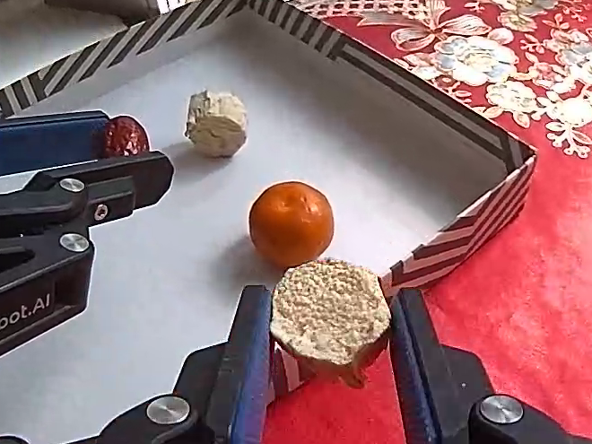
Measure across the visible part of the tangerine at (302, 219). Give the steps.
True size ≈ 3.3 cm
Edges: (250, 237), (331, 210)
Size in pixels = √((331 - 250)² + (237 - 210)²) = 85 px
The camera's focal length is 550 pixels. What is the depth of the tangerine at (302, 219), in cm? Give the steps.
Depth = focal length × true size / size in pixels = 550 × 3.3 / 85 = 21.4 cm
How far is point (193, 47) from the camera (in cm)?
34.3
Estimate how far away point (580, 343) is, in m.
0.19
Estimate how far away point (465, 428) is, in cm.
7.5
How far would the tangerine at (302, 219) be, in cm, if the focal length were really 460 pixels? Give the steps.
Depth = focal length × true size / size in pixels = 460 × 3.3 / 85 = 17.9 cm
